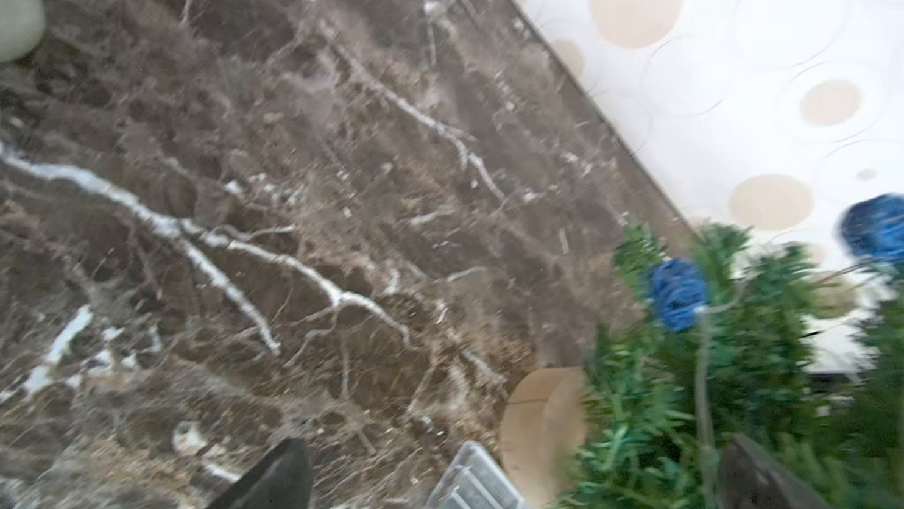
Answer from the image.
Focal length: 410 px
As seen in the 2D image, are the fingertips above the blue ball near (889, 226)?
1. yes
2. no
2.
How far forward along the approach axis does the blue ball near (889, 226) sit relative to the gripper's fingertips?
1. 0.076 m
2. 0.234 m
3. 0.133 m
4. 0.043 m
1.
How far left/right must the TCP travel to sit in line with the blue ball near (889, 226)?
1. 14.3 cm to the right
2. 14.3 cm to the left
1.
